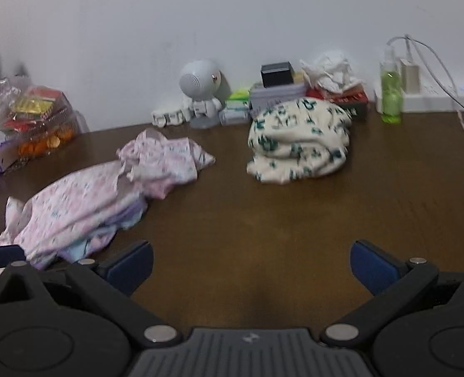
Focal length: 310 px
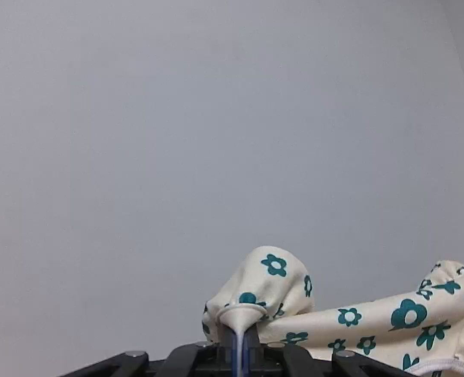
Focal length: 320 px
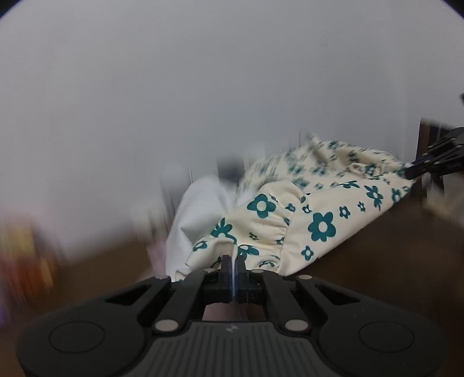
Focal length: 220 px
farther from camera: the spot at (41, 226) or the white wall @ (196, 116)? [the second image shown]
The white wall @ (196, 116).
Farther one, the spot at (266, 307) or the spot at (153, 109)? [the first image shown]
The spot at (153, 109).
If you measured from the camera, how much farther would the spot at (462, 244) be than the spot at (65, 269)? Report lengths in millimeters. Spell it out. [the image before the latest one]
Three hundred seventy-seven millimetres.
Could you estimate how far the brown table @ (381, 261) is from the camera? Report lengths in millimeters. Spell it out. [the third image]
Three hundred twenty-seven millimetres.
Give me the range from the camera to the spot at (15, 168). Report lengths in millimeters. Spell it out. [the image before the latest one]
Five hundred fifty-three millimetres.
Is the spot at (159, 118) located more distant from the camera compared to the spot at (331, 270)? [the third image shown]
Yes.
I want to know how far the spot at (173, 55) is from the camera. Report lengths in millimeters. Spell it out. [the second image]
Six hundred seventy-nine millimetres.
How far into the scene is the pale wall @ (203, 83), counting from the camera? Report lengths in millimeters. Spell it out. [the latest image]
Five hundred twenty-eight millimetres.
